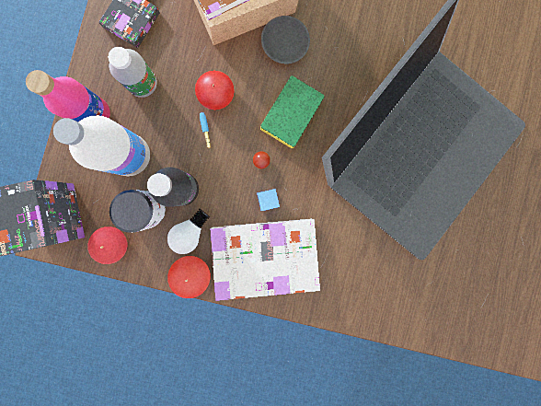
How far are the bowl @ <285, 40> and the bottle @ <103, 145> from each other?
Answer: 0.406m
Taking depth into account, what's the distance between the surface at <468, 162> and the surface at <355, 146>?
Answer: 0.240m
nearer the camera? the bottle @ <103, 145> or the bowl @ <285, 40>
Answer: The bottle
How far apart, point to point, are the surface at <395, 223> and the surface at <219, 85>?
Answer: 0.398m
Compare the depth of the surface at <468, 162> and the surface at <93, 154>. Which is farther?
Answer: The surface at <468, 162>
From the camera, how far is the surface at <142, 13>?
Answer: 0.853m
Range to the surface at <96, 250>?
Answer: 0.823m
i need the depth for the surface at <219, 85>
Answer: 0.827m
